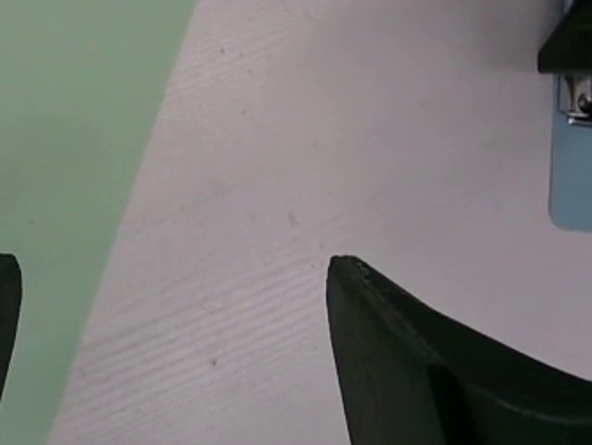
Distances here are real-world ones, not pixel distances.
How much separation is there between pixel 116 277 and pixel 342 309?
195mm

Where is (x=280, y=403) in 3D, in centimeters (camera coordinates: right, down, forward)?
(-0.8, 8.7, 34.2)

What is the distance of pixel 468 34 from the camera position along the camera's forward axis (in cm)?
38.9

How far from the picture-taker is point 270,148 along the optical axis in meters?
0.34

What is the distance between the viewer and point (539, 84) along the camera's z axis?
408 millimetres

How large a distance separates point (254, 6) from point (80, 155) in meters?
0.11

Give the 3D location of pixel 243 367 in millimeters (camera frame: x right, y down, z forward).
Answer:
(-26, 69, 334)

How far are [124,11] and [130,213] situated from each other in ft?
0.31

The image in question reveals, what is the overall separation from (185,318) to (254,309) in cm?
3.5

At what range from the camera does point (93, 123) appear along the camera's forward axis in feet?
1.00

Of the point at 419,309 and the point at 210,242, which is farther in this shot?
the point at 210,242

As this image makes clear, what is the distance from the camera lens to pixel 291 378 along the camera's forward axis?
1.129 feet

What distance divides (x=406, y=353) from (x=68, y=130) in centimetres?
24.2

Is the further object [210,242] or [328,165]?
[328,165]

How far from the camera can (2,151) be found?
287 mm

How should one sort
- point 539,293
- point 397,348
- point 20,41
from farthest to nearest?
point 539,293, point 20,41, point 397,348

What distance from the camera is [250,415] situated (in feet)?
1.10

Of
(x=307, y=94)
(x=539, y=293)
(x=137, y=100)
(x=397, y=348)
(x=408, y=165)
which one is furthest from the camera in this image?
(x=539, y=293)

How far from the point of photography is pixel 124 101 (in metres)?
0.31

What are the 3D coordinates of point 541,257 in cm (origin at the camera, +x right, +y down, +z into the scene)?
(13.4, 1.9, 40.7)

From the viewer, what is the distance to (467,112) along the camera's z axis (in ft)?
1.27

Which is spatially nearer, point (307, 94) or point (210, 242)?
point (210, 242)

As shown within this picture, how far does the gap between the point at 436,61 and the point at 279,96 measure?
0.10 m
